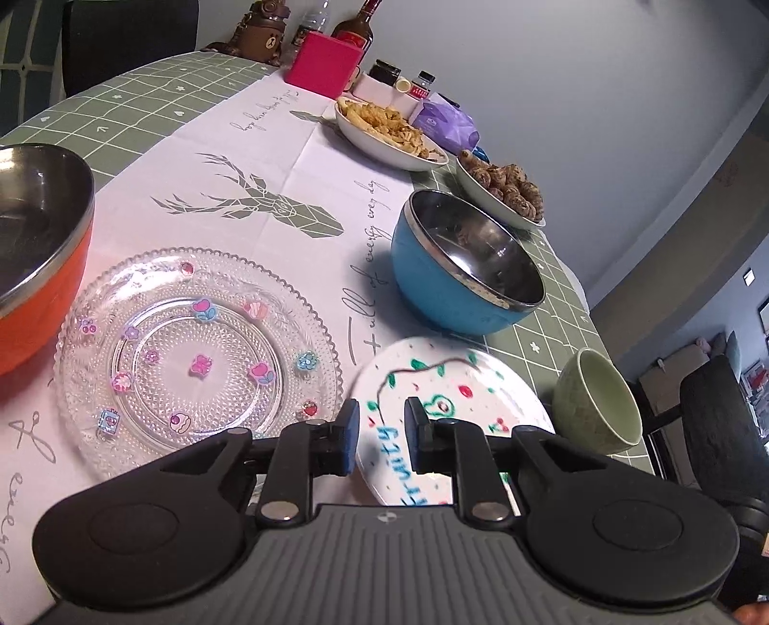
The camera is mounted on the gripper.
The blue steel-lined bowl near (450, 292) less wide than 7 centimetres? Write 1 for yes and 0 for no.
0
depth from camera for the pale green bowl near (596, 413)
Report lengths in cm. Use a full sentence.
In this image, the depth of the pale green bowl near (596, 413) is roughly 22.5 centimetres.
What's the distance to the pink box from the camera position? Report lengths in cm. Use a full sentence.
The z-distance from the camera to the pink box is 55.6 centimetres.
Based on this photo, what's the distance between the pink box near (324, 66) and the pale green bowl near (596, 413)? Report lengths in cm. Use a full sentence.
Measured point to point, the pink box near (324, 66) and the pale green bowl near (596, 413) are 70.4 centimetres apart.
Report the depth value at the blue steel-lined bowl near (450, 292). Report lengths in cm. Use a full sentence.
The blue steel-lined bowl near (450, 292) is at a depth of 22.6 centimetres.
